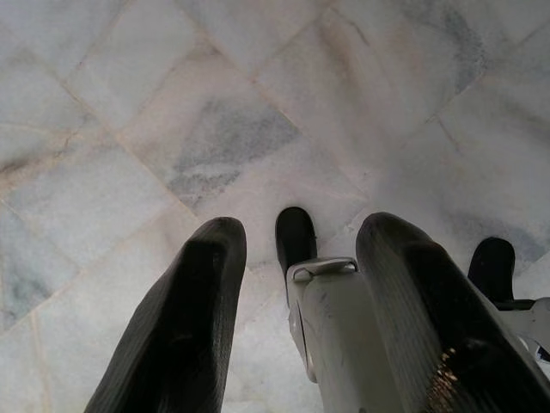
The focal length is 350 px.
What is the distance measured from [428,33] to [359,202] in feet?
1.115

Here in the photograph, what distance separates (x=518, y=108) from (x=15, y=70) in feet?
3.123

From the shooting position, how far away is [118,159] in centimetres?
66.3

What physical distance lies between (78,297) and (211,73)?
0.497 m

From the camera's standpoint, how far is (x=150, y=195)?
0.662 meters

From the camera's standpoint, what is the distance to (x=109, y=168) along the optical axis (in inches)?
26.12

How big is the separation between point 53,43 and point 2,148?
0.736 ft

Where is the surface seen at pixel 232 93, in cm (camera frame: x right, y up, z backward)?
(-8.5, 21.3, -65.5)

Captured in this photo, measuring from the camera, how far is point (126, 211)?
0.664 m

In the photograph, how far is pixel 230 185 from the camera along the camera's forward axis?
0.659 m

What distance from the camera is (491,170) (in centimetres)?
64.9

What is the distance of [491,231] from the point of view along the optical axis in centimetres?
65.2

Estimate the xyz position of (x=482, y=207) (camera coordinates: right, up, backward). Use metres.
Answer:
(0.383, -0.002, -0.651)

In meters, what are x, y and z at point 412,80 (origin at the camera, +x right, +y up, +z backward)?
(0.251, 0.236, -0.650)

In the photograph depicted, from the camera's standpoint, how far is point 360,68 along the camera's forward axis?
65.1 centimetres

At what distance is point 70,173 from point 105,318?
0.940ft

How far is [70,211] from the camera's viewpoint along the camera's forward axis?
2.191 feet

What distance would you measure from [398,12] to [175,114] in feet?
1.503
